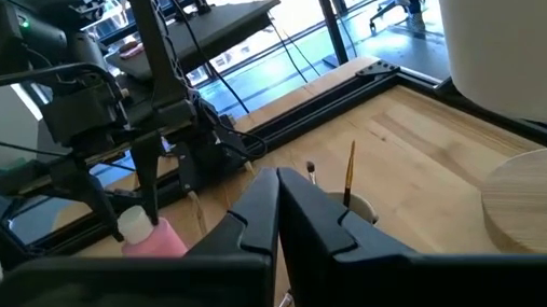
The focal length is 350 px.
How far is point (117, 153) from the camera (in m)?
0.339
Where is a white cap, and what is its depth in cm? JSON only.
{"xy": [135, 225], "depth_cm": 30.9}
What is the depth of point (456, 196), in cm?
38.6
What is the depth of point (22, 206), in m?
2.855
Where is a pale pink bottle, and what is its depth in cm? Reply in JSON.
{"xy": [153, 241], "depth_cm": 31.5}
